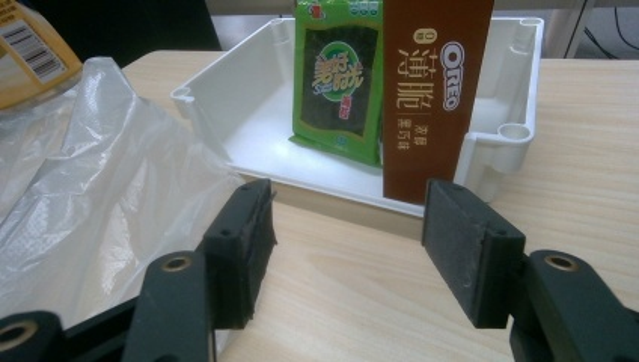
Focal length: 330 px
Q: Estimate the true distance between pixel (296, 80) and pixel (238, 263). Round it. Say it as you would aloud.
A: twenty-eight centimetres
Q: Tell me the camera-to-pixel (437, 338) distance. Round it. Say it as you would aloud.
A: nineteen centimetres
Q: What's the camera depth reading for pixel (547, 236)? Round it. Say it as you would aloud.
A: twenty-three centimetres
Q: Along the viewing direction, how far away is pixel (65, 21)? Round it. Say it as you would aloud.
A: one hundred fifteen centimetres
